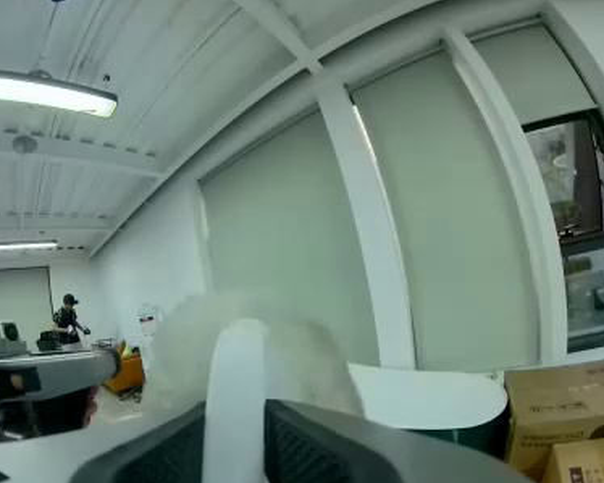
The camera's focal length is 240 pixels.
Need depth of the point at (472, 299) from the camera. Answer in m. Answer in JSON.
Answer:
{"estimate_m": 1.33}
In the actual world, the point at (209, 202) is how far from the point at (409, 289) in m? Answer in JSON.
Answer:
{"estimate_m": 1.98}
Tell which is farther away: the point at (244, 247) or the point at (409, 289). Answer in JSON.
Answer:
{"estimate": "point at (244, 247)"}
I want to know how far the point at (323, 94) is from the camera. Answer in m. Answer in JSON.
Answer:
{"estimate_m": 1.72}
